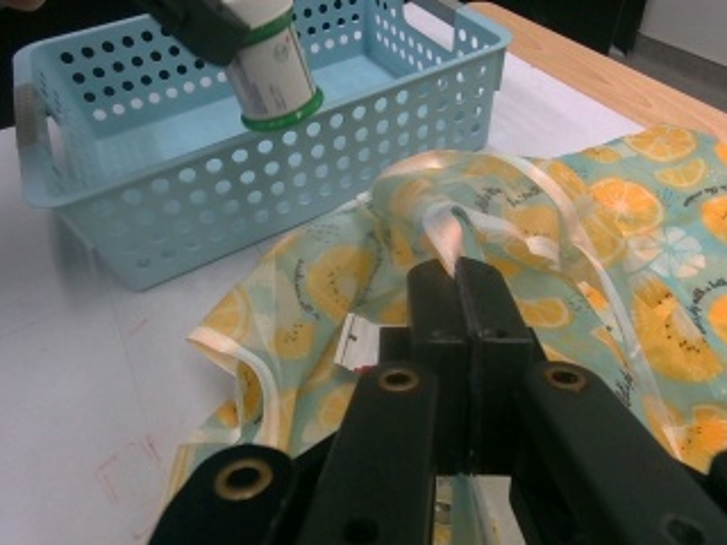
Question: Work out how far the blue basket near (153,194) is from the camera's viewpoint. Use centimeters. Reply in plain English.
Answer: In camera coordinates, the blue basket near (153,194) has a depth of 27.0 centimeters.

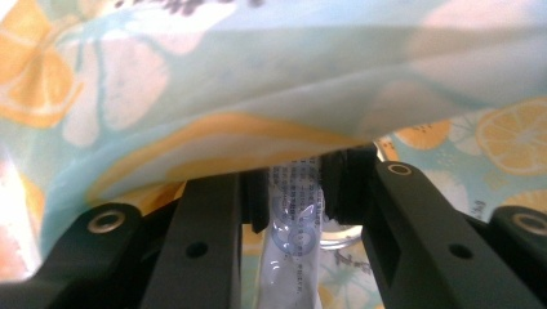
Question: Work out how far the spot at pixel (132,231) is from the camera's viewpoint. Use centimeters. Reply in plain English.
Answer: In camera coordinates, the spot at pixel (132,231) has a depth of 5.9 centimeters.

